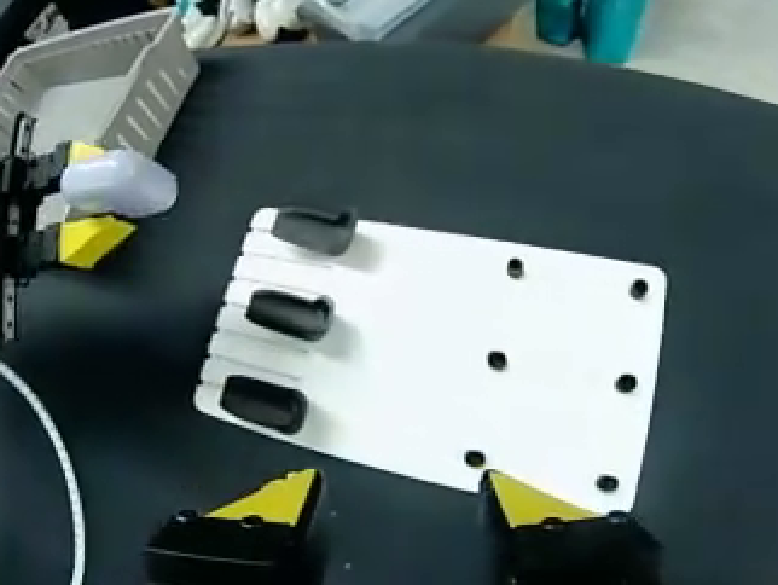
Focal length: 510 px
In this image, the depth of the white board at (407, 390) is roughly 0.310 m.
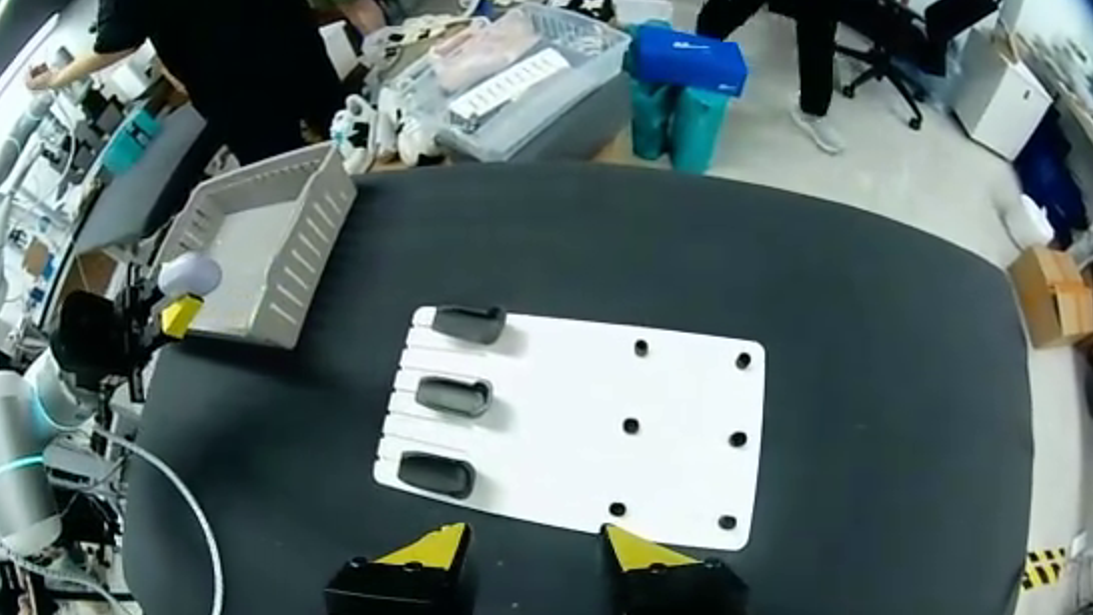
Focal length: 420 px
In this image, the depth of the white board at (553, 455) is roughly 0.307 m.
